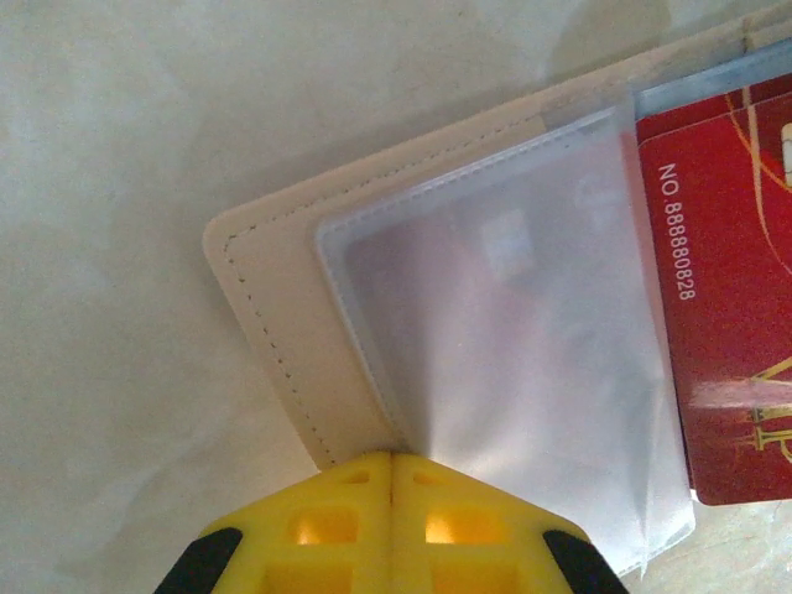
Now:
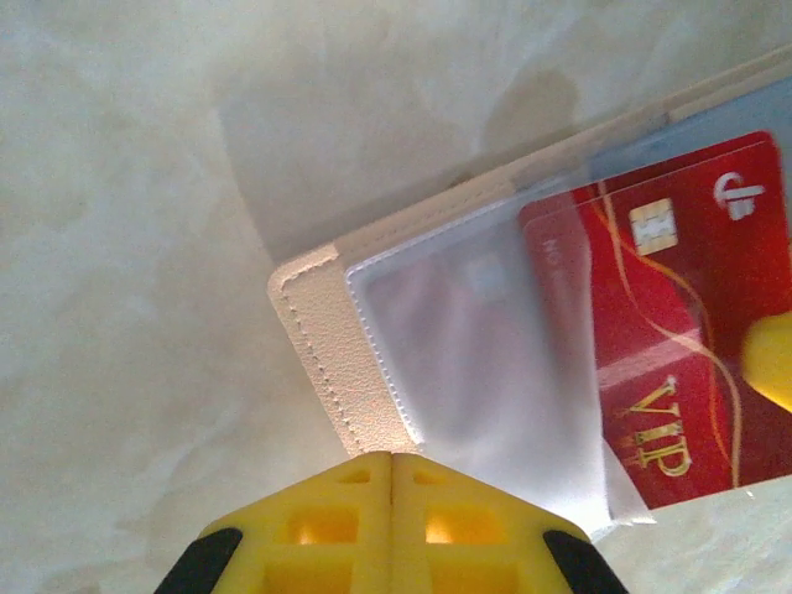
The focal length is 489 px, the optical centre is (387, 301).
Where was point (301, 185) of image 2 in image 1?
[312, 115]
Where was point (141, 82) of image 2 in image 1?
out of view
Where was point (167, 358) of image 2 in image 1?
[126, 348]
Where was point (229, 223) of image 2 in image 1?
[213, 164]
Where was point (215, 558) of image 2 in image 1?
on the gripper
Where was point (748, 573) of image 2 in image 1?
out of view
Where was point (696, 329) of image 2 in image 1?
out of view
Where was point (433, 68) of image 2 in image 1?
out of view
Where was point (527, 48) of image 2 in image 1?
out of view
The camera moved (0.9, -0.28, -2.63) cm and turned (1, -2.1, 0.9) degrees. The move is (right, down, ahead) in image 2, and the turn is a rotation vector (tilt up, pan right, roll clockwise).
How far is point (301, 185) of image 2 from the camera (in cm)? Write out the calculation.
In image 1: (312, 115)
Lens distortion: small
Corrected for the turn = (312, 115) rotated by (-1, 2.1, -0.9) degrees = (328, 127)
Disparity in y = 127 - 185 = -58 px
Pixels from centre = 127 - 301 = -174 px
Depth = (focal length × move down - pixels from centre × move ahead) / disparity = (489 × (-0.28) - (-174) × (-2.63)) / (-58) = (-136.92 - 457.62) / (-58) = -594.54 / (-58) = 10.3 cm
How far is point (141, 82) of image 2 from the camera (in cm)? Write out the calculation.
In image 1: out of view, so can't triangulate
Depth ≈ 9.1 cm
